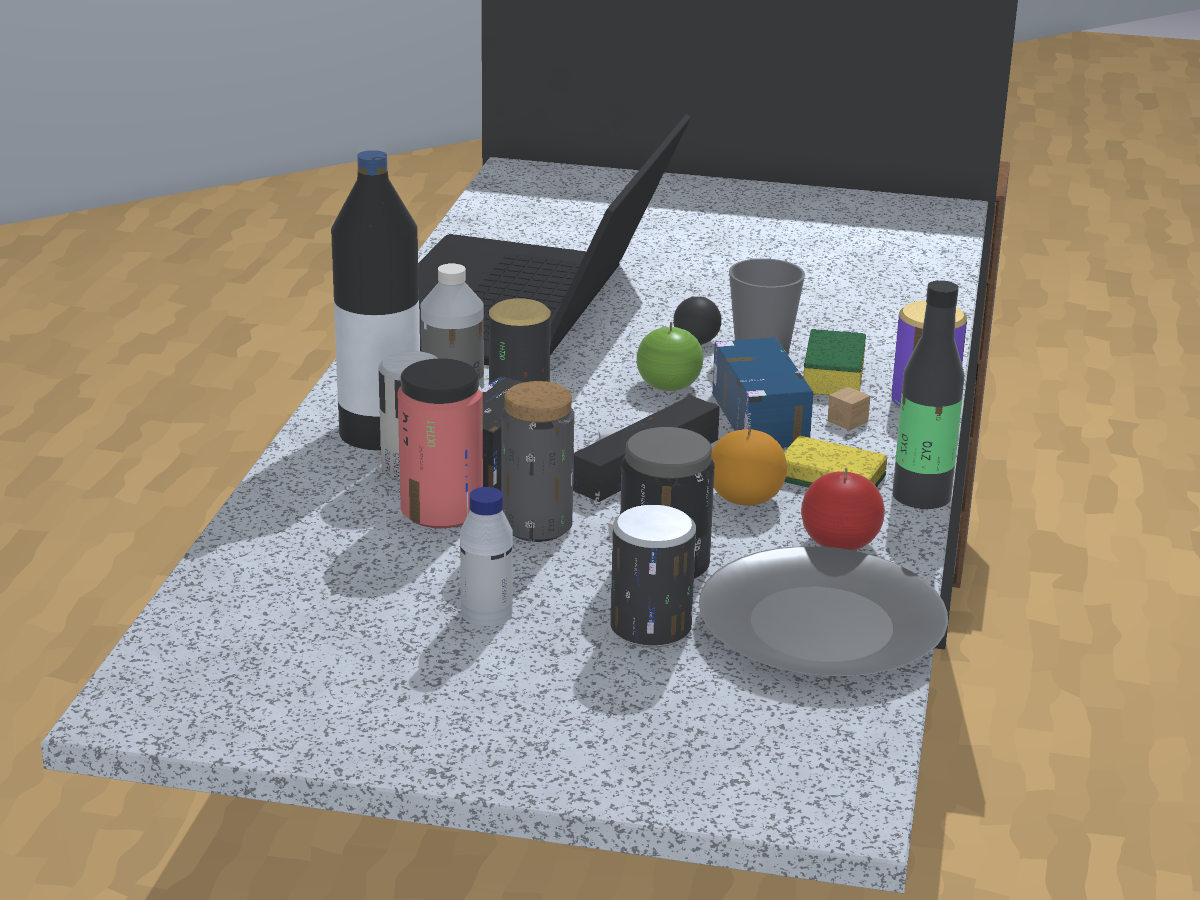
Distance from the sponge located at <830, 459> to the spot at pixel <263, 834> (m)?
Answer:
1.07
For this image, is the bottle located at <930, 407> less than 3.3 meters away from the camera? (Y/N)
Answer:
Y
camera to the spot at pixel <343, 374> distance pls
Use m.
Answer:
2.21
The sponge located at <830, 459> is how far from the camera (m)?
Answer:
2.18
